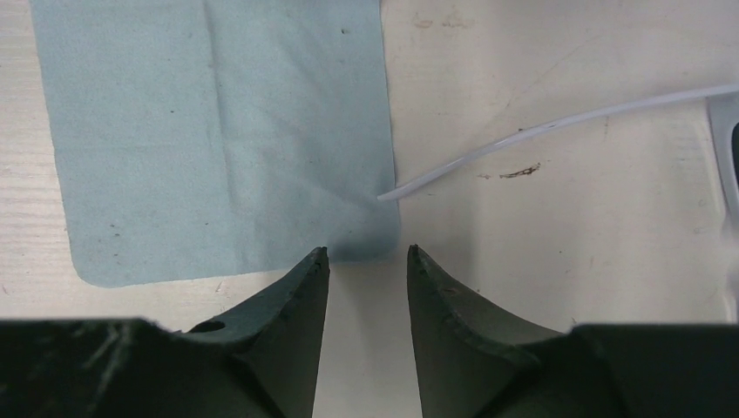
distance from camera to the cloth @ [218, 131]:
150 millimeters.
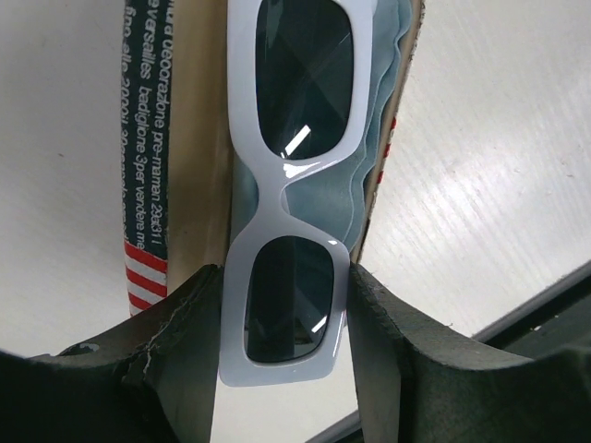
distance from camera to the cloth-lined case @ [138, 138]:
116 millimeters.
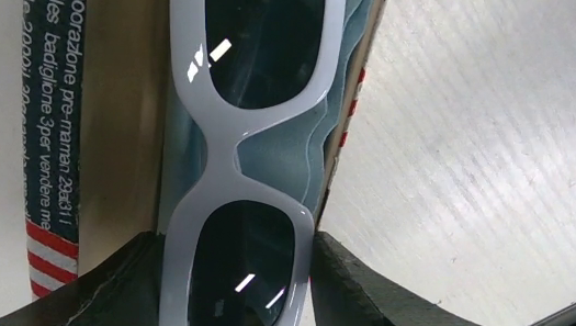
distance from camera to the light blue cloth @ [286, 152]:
133 millimeters.
